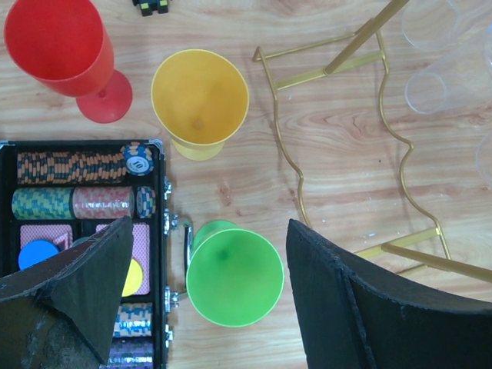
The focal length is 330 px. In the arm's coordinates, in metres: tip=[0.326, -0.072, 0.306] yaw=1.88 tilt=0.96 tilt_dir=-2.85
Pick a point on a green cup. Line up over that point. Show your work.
Green cup: pixel (235, 269)
Where the gripper would land: (201, 216)
Offset right in the image: about 0.036 m
Offset up in the image: about -0.055 m
Image right, in the arm's axes = (cos(yaw), sin(yaw)) = (cos(1.88), sin(1.88)) = (-0.304, 0.953)
Image up, in the arm's axes = (-sin(yaw), cos(yaw)) = (-0.953, -0.304)
Move = offset right * image right + offset up * image up = 0.036 * (-0.304, 0.953) + (-0.055) * (-0.953, -0.304) = (0.041, 0.051) m
Goal = tip + move = (0.326, -0.072) + (0.041, 0.051) = (0.367, -0.021) m
Distance to move = sqrt(0.041^2 + 0.051^2) = 0.065 m
Lined up before moving (within 0.02 m)? 0.065 >= 0.02, so no
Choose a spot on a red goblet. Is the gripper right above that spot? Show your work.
Red goblet: pixel (59, 46)
Where the gripper would land: (201, 216)
Offset right in the image: about -0.147 m
Offset up in the image: about 0.170 m
Image right, in the arm's axes = (cos(yaw), sin(yaw)) = (cos(1.88), sin(1.88)) = (-0.304, 0.953)
Image up, in the arm's axes = (-sin(yaw), cos(yaw)) = (-0.953, -0.304)
Move = offset right * image right + offset up * image up = -0.147 * (-0.304, 0.953) + 0.170 * (-0.953, -0.304) = (-0.117, -0.192) m
Goal = tip + move = (0.326, -0.072) + (-0.117, -0.192) = (0.209, -0.264) m
Distance to move = sqrt((-0.117)^2 + (-0.192)^2) = 0.225 m
Lined up (within 0.02 m)? 0.225 >= 0.02, so no
